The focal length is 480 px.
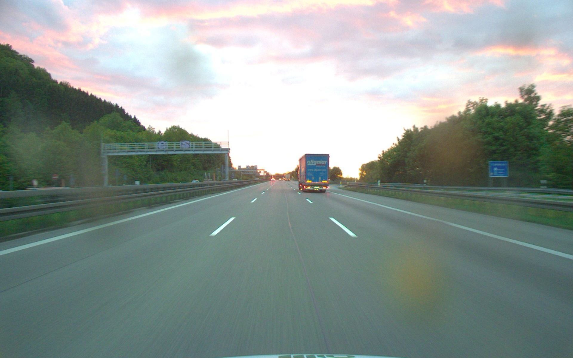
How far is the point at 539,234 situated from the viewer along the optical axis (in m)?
13.5

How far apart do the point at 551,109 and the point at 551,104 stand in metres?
2.86

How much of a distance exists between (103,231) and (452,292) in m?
10.5

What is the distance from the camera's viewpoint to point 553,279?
24.3ft

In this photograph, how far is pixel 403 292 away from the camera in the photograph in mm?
6546

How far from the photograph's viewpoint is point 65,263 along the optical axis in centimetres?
856

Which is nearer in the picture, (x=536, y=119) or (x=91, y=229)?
(x=91, y=229)

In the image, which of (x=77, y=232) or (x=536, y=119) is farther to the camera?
(x=536, y=119)

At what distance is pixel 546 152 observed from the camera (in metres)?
51.4

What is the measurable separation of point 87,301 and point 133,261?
289cm

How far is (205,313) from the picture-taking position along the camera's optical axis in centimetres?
551

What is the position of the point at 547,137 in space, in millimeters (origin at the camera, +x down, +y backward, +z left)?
(-4764, -61483, -32742)

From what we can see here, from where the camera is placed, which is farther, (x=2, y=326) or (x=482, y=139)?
(x=482, y=139)

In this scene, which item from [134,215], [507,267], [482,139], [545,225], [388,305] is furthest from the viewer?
[482,139]

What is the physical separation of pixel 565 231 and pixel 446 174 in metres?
58.4

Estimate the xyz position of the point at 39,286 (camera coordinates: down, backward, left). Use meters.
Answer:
(1.48, -6.78, 3.54)

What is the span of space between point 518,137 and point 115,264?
58633mm

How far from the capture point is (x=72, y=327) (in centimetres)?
495

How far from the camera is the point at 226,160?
7672cm

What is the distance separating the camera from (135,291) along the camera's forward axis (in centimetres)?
650

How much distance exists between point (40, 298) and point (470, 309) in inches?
209

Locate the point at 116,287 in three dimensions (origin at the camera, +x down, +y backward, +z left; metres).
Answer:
(1.49, -6.77, 2.45)

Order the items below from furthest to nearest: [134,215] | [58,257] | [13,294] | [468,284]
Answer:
[134,215]
[58,257]
[468,284]
[13,294]
